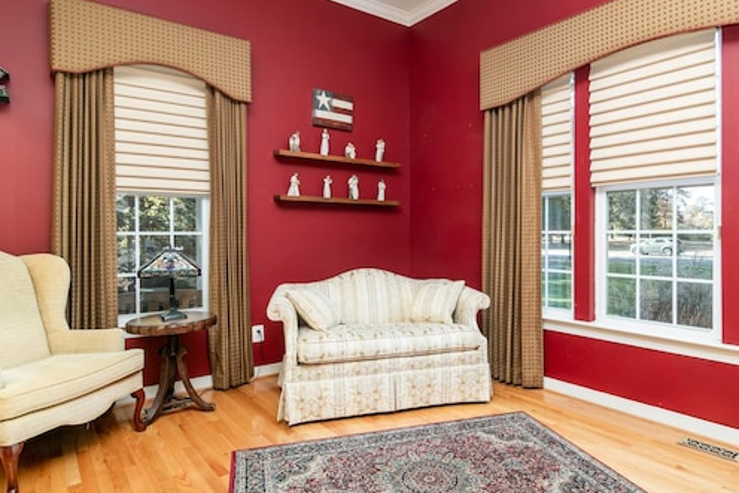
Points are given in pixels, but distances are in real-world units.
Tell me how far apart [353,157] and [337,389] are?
6.93 feet

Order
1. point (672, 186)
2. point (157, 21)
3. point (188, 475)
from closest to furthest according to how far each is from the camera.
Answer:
point (188, 475)
point (672, 186)
point (157, 21)

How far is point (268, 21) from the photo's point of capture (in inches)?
149

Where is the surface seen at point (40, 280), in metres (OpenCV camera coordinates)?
(-1.90, 0.19, 2.89)

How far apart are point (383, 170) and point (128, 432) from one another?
285 centimetres

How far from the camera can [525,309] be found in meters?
3.37

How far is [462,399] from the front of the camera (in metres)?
3.12

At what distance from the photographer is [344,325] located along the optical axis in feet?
11.0

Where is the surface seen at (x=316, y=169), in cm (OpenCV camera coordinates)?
(-45, -68, 408)

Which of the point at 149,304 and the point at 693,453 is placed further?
the point at 149,304

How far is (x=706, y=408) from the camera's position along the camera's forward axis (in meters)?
2.50

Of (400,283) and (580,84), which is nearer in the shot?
(580,84)

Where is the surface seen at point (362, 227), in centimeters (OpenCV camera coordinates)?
(-5, -19, 437)

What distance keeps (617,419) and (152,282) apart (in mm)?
3245

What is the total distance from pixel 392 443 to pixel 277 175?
2.30 metres

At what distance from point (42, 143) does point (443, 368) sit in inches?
114

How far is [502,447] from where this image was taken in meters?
2.45

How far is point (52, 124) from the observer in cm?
303

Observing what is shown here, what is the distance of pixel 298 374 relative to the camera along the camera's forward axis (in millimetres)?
2868

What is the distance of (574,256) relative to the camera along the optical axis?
3199 mm

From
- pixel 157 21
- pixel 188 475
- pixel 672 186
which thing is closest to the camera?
pixel 188 475

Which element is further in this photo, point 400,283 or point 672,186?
point 400,283

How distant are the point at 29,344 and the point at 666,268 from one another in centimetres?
372
